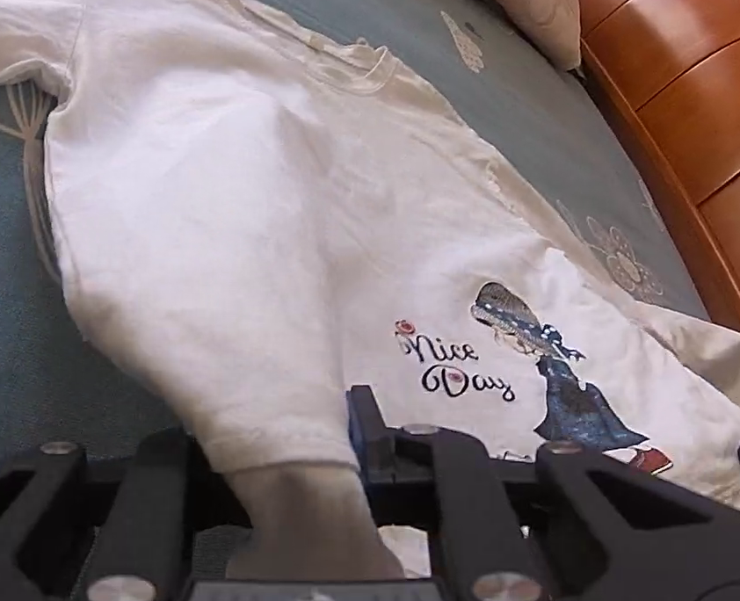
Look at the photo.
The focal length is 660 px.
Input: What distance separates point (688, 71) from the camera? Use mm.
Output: Point (688, 71) sits about 1141 millimeters away.
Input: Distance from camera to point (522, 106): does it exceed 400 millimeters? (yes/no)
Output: yes
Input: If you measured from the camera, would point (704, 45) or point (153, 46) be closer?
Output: That would be point (153, 46).
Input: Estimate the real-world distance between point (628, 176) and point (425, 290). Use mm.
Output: Roughly 845 millimeters.
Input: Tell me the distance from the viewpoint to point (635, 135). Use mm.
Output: That's 1178 millimeters.
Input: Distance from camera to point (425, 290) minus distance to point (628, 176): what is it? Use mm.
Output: My estimate is -697 millimeters.
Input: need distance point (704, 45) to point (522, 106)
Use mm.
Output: I'd say 607 millimeters.
